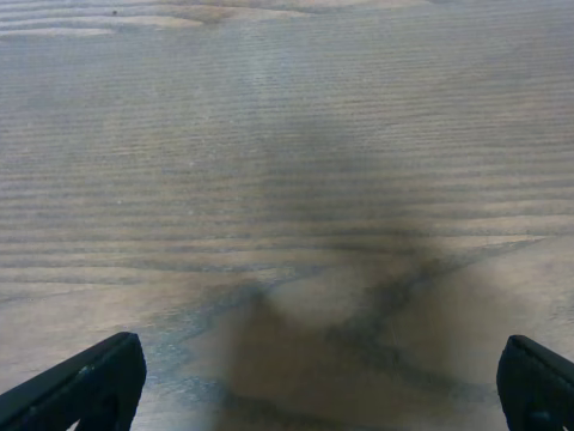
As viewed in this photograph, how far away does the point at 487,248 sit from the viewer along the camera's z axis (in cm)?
18.0

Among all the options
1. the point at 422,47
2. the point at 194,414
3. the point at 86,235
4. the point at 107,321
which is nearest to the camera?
the point at 194,414

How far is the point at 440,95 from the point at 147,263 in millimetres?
187

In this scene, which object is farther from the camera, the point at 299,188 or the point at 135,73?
the point at 135,73

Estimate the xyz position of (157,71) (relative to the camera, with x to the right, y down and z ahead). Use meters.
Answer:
(-0.081, -0.091, 0.251)

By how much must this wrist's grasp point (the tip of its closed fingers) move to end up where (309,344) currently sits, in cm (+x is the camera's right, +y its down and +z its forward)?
(0.3, 2.2, 7.4)

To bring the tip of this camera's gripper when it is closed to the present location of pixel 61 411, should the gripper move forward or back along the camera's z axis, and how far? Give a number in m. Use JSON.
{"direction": "back", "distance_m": 0.025}

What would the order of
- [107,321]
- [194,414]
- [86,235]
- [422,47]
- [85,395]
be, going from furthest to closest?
[422,47] > [86,235] > [107,321] > [194,414] > [85,395]

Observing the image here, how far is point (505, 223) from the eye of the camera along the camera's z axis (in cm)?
18.4

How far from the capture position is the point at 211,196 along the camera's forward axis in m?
0.207

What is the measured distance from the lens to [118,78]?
0.824 feet

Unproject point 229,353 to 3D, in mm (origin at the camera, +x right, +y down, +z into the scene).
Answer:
(-25, 60, 171)

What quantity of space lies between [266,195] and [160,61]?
4.86 inches

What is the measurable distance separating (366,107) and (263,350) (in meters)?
0.145

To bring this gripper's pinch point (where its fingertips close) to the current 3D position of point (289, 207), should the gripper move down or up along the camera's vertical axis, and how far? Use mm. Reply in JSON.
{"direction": "up", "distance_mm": 38}

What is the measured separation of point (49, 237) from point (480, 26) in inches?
11.24

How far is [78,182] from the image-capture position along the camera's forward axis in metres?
0.219

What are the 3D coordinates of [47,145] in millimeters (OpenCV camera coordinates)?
(-136, -40, 232)

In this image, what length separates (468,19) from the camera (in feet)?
0.820

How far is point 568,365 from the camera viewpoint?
71 mm

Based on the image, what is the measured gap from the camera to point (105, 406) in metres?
0.085

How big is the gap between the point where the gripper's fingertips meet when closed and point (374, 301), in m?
0.086

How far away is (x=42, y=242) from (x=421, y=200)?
0.193m

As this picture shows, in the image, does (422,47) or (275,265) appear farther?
(422,47)

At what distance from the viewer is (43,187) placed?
219 millimetres

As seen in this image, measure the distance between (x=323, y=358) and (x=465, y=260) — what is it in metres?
0.081

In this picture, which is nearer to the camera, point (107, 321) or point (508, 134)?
point (107, 321)
